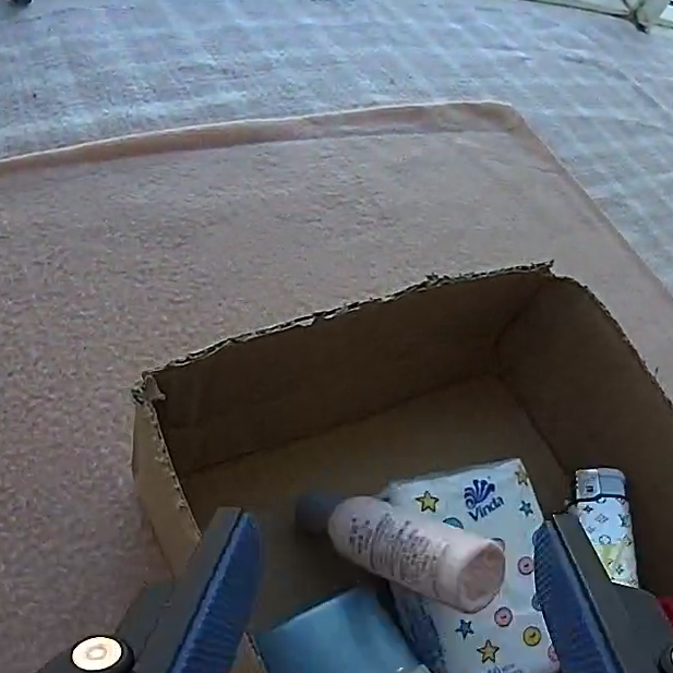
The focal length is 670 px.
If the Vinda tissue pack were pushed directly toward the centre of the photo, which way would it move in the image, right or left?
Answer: left
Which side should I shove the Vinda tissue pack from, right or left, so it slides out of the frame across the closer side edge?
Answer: left
